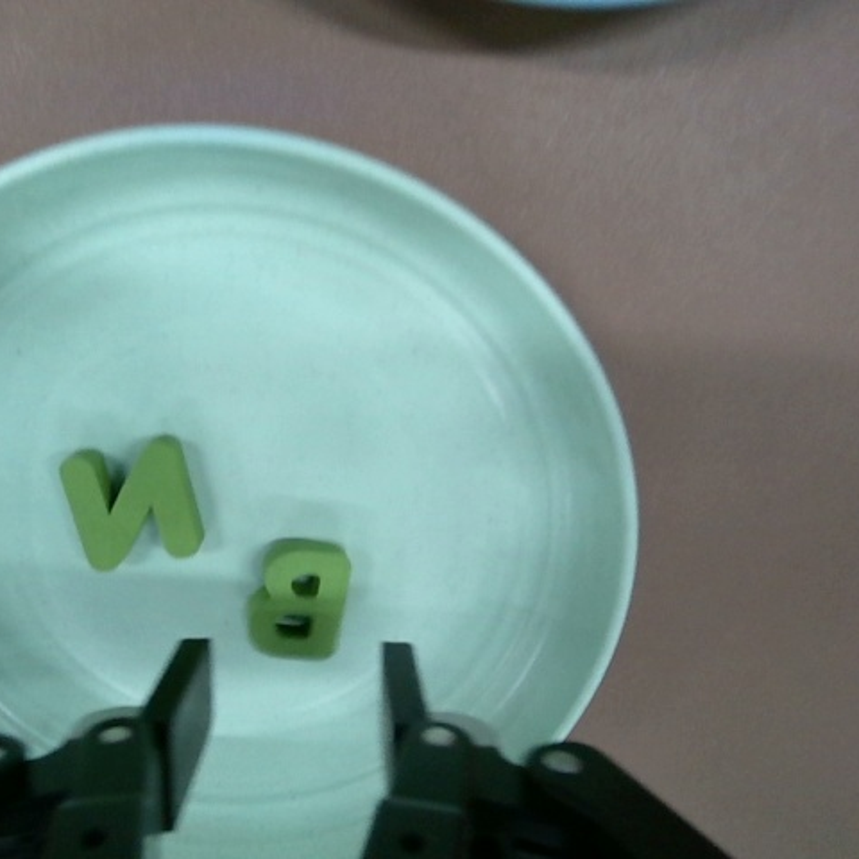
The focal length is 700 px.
Q1. What's the distance between the gripper's fingertips and the pale green plate at pixel (374, 383)? Measure in inches. A rough figure will do. Leave out the unit.
A1. 3

Q2. If I'm the end effector, what's the offset to the green letter at pixel (156, 484) from my fingertips? Measure in inches. A rough figure will do.
A2. left 1; up 2; forward 0

